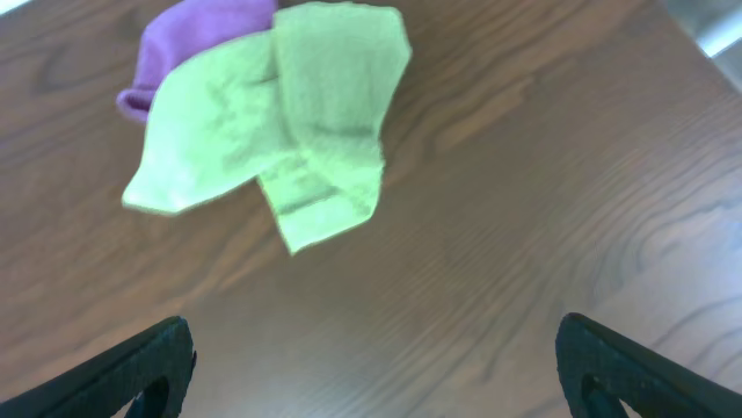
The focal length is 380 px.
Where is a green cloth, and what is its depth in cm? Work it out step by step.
Location: (269, 108)
Edge pixels: (164, 79), (379, 140)
Apparent span = sqrt((379 - 164)**2 + (140 - 79)**2) = 223 px
Actual span ~ 17.7 cm
Depth = focal length * actual span / apparent span = 380 * 17.7 / 223 = 30.2 cm
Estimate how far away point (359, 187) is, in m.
0.315
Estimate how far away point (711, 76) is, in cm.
35.2
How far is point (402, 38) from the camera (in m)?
0.338
